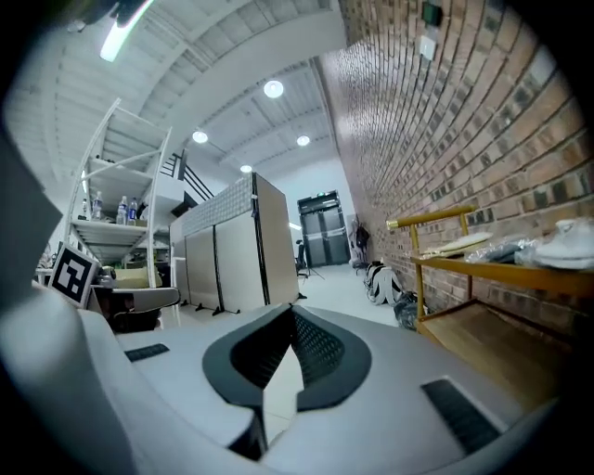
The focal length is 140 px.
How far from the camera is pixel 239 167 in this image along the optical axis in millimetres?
6372

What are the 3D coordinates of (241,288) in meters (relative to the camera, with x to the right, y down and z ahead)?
(-0.625, 0.654, 1.589)

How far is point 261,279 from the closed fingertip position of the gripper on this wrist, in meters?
1.470

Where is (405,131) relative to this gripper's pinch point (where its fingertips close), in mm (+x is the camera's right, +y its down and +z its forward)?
(765, -753, 550)

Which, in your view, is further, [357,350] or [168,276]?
[168,276]

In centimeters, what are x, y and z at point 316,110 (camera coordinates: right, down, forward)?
(85.6, -458.6, 411.6)

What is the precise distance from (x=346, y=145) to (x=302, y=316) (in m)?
3.994

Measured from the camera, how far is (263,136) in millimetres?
4779

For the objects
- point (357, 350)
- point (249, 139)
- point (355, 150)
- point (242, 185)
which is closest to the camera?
point (357, 350)

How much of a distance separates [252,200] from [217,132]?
4834 millimetres

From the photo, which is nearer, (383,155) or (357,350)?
(357,350)

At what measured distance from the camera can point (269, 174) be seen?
261.02 inches

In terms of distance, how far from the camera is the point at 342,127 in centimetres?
266.8

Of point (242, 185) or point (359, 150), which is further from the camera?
point (359, 150)

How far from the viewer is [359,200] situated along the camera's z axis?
11.202 feet

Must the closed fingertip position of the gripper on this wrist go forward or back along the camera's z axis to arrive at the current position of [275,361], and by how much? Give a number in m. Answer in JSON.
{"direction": "back", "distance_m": 0.026}

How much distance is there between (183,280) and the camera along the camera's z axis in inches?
87.93

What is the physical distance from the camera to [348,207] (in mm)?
5188

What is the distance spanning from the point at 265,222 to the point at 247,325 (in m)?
1.641

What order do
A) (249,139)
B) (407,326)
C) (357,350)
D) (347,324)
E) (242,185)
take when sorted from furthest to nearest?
(249,139) → (242,185) → (407,326) → (347,324) → (357,350)

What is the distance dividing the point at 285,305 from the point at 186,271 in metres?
2.959

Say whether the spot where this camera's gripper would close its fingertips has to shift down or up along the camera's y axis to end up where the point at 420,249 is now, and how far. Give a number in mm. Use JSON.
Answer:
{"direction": "down", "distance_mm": 59}

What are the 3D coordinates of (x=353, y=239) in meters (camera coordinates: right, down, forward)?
(1.586, 0.135, 3.496)

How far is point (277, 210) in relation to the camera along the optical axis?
1998mm

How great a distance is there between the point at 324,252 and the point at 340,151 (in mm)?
4045

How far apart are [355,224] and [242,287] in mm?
3052

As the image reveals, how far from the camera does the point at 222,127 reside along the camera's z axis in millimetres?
3985
